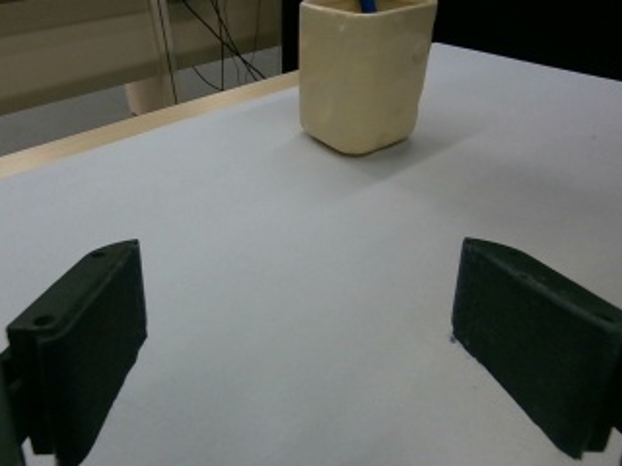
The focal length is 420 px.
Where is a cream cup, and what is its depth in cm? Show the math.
Pixel: (364, 72)
Edges: (300, 78), (424, 78)
Size in pixels = 424 - 300 = 124 px
Real size ≈ 9.8 cm
Distance = focal length × real size / size in pixels = 420 × 9.8 / 124 = 33.2 cm
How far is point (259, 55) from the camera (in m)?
1.811
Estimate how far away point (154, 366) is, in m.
0.206
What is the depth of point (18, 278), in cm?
26.0
